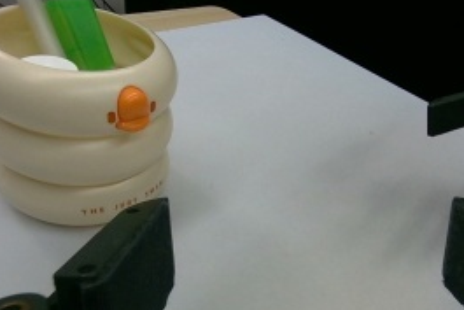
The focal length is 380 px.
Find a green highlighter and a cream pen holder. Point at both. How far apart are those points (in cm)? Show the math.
Green highlighter: pixel (70, 9), depth ≈ 20.3 cm
Cream pen holder: pixel (72, 126), depth ≈ 17.6 cm
Difference in the image plane ≈ 7.0 cm
Depth difference = 20.3 - 17.6 = 2.7 cm
Straight-line distance = √(difference in the image plane² + depth difference²) = √(7.0² + 2.7²) = 7.5 cm
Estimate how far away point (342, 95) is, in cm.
46.7
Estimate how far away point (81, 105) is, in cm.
17.0
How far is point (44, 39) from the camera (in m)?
0.207
